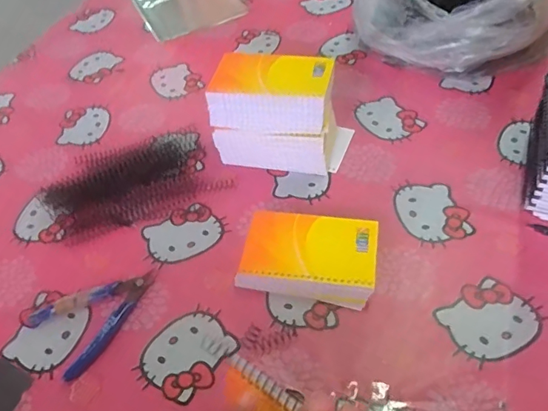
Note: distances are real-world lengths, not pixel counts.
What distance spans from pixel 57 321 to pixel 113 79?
0.422 meters

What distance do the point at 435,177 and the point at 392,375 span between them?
0.799 feet

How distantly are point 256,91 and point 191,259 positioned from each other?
0.638 ft

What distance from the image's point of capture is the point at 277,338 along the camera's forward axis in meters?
0.444

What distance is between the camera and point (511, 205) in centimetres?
52.2

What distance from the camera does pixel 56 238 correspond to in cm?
54.6

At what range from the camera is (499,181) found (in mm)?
544

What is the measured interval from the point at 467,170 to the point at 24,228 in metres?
0.522

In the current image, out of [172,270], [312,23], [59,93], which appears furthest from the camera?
[312,23]

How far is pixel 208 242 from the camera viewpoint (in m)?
0.524

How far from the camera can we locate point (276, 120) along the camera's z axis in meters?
0.540

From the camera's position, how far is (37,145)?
0.655 m

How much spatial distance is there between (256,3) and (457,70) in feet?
1.347

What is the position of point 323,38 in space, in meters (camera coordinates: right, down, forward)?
(0.081, -0.274, 0.786)

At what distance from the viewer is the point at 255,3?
2.871 feet

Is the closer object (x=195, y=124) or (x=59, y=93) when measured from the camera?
(x=195, y=124)

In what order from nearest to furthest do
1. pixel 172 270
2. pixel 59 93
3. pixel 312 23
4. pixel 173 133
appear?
pixel 172 270 < pixel 173 133 < pixel 59 93 < pixel 312 23

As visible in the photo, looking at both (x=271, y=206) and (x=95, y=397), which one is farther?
(x=271, y=206)

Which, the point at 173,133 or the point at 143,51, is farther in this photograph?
the point at 143,51

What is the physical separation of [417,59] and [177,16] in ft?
1.482

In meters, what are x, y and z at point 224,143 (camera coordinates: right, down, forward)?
(-0.059, -0.074, 0.576)

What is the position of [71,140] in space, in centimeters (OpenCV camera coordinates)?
(-27.7, -8.9, 65.7)

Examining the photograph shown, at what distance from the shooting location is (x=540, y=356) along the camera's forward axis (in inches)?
16.25
